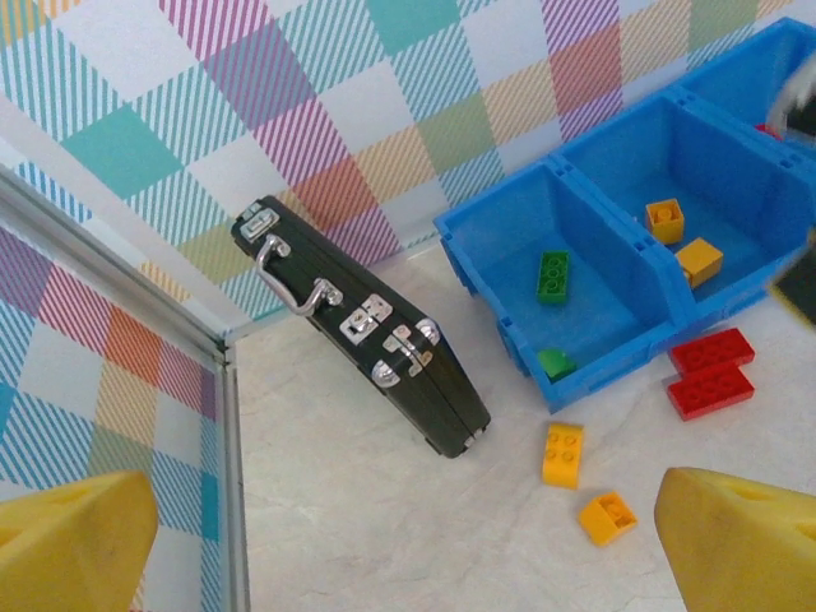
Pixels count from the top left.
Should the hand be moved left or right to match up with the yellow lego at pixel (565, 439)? right
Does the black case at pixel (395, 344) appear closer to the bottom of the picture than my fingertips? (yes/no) no
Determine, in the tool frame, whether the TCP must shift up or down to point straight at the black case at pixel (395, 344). down
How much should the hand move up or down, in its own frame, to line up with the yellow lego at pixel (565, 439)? 25.6 centimetres down
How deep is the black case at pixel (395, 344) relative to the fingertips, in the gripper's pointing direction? 25.8 centimetres
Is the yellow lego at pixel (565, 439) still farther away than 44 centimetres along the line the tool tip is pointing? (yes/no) no
